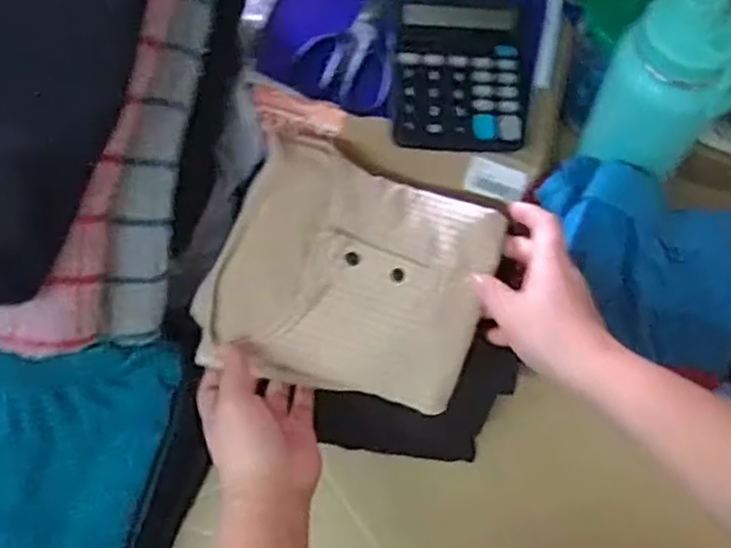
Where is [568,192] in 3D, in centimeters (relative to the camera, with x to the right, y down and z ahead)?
(16.2, -6.5, 57.5)

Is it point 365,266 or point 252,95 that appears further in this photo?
point 252,95

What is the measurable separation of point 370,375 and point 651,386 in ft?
0.76

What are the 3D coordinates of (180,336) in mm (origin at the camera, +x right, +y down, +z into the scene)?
(-141, 48, 584)

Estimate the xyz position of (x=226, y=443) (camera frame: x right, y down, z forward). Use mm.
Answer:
(-91, 112, 503)

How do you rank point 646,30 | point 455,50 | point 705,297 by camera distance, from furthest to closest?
1. point 455,50
2. point 705,297
3. point 646,30

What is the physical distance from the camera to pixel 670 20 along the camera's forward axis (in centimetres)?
46.9

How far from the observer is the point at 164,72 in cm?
52.4

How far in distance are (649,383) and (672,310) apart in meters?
0.18

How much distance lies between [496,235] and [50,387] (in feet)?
1.18

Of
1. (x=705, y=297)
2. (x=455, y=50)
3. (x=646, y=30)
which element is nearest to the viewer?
(x=646, y=30)

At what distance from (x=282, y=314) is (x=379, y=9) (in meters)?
0.30

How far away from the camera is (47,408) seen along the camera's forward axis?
58.2cm

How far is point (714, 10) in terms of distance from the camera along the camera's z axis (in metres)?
0.45

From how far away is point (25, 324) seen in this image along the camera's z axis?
0.49 metres

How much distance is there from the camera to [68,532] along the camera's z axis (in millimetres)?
572

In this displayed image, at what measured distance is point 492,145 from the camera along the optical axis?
61.8cm

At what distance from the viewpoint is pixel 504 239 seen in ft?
1.91

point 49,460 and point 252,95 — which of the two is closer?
point 49,460

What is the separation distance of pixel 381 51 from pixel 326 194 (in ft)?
0.50

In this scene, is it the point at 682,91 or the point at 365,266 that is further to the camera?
the point at 365,266

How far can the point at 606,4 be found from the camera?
66.5cm

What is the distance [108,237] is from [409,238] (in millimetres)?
218
